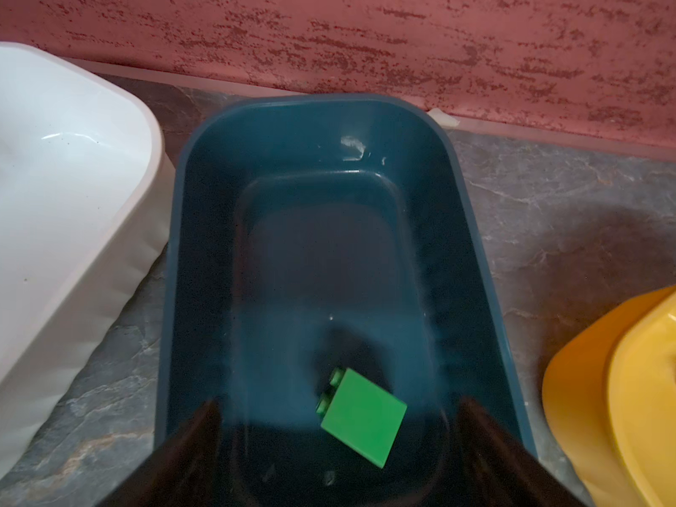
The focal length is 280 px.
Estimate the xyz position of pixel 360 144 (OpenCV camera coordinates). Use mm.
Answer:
(16, -75, 211)

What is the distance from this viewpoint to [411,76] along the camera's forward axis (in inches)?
10.20

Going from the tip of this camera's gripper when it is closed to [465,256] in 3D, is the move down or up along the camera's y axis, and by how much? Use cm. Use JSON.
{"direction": "up", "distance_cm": 4.9}

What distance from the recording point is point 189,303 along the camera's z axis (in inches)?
5.94

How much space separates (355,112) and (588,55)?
0.197 m

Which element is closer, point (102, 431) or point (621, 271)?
point (102, 431)

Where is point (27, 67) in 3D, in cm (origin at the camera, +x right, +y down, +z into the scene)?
(-19.7, -11.0, 18.0)

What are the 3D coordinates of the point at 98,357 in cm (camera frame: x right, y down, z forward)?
(-15.7, 6.4, 18.8)

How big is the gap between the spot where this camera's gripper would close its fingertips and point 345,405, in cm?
6.9

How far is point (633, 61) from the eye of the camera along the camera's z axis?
0.731 feet

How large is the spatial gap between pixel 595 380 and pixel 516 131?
0.209m

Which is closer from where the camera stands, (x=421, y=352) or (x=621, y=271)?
(x=421, y=352)

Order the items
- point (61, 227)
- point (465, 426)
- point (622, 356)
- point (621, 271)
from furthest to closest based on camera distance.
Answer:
point (621, 271)
point (61, 227)
point (622, 356)
point (465, 426)

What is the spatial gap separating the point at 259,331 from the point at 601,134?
0.360m

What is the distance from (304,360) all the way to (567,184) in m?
0.265

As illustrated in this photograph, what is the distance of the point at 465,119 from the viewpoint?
28.8 cm

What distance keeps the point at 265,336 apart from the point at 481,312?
135 millimetres

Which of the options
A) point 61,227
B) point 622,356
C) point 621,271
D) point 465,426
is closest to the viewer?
point 465,426

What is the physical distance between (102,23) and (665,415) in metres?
0.522

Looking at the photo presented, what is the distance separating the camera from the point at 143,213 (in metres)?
0.163

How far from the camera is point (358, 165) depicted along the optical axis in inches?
8.99

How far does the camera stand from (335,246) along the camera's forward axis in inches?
8.53

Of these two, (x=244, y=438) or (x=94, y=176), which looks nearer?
(x=244, y=438)

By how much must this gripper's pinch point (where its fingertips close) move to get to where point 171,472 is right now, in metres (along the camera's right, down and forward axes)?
(-0.039, -0.001, -0.025)

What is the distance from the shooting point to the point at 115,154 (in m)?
0.224

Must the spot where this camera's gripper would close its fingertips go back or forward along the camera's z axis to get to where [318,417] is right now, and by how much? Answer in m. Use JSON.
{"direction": "forward", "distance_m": 0.087}

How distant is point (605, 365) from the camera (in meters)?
0.145
